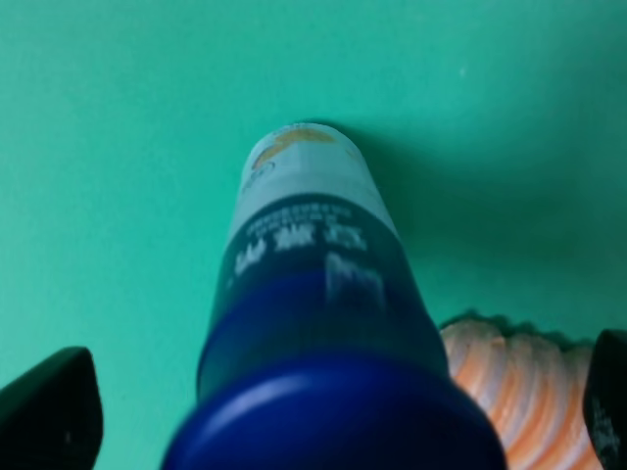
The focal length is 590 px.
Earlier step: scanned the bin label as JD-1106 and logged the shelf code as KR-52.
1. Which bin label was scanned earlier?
The bin label scanned earlier was JD-1106.
2. What depth would a depth sensor at the camera report for the can at (313,324)?
~9.1 cm
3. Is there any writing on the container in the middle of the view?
Yes, there are pale printed characters on its label.
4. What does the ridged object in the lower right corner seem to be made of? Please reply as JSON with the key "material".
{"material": "shell"}
5. Looking at this photo, what's the depth of the surface at (534,50)?
~23.4 cm
6. What's the z-distance of the surface at (391,158) from the camera?
~24.7 cm
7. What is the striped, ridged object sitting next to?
It is next to the container with the dark blue top, on the green surface.
